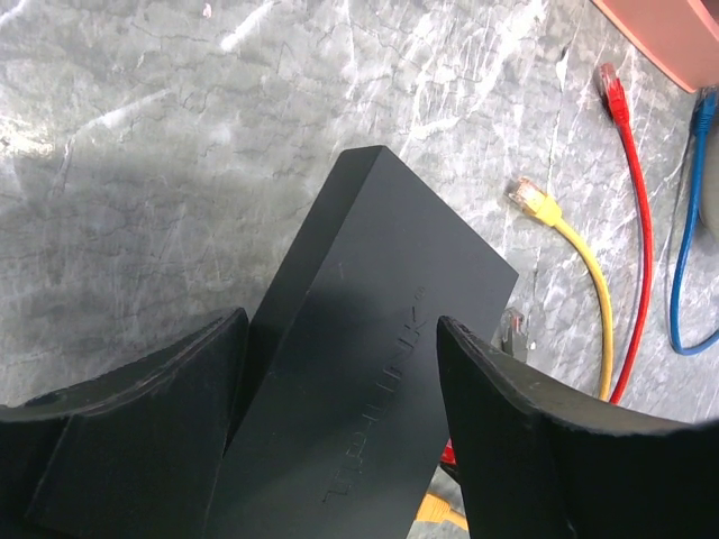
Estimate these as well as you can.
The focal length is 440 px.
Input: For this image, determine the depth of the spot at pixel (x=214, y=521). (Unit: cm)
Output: 13.0 cm
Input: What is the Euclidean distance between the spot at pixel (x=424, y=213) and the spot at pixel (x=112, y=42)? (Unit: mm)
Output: 109 mm
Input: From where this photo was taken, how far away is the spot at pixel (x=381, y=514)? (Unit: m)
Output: 0.172 m
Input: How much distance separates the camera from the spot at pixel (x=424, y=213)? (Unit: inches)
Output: 6.4 in
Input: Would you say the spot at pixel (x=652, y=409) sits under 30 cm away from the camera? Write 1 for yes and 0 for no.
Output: 0
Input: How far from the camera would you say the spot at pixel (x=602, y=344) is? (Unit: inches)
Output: 12.8 in
